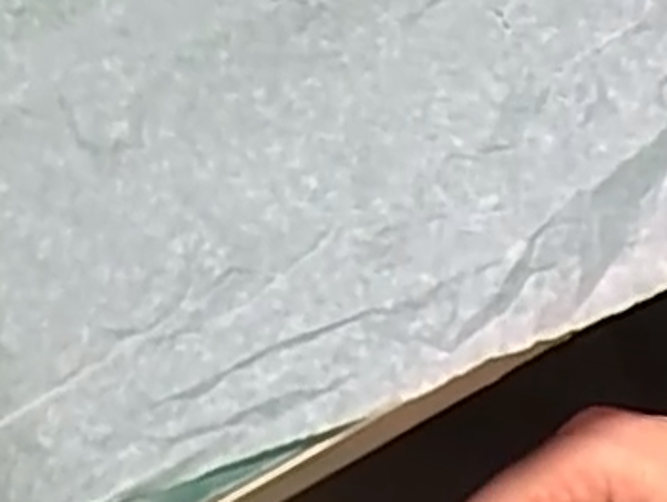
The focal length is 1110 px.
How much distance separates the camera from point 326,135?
237mm

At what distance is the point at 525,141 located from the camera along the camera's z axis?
23.1cm

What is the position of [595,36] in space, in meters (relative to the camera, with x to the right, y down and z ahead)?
(0.057, -0.047, 0.241)

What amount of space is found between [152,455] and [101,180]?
0.06 m

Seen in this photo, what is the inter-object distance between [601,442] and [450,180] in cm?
7.0

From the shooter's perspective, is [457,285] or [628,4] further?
[628,4]

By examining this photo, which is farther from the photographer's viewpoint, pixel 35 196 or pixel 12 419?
pixel 35 196

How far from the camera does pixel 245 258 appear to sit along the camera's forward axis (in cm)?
22.3

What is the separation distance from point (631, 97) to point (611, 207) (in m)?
0.03

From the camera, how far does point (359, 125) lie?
0.785ft

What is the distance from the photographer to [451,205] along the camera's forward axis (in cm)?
22.6

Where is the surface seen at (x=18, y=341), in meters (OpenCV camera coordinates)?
(-0.061, 0.017, 0.215)

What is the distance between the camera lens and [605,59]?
9.38 inches

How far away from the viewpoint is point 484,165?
0.23 meters

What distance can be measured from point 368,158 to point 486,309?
0.04m

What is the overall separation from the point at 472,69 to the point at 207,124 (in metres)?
0.06

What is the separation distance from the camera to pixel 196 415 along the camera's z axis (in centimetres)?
20.8

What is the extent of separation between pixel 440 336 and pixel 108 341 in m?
0.06

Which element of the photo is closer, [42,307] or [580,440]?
[42,307]

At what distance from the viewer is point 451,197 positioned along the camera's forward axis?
0.23 meters

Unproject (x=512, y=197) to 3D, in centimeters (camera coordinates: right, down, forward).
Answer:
(3.6, -1.1, 22.6)
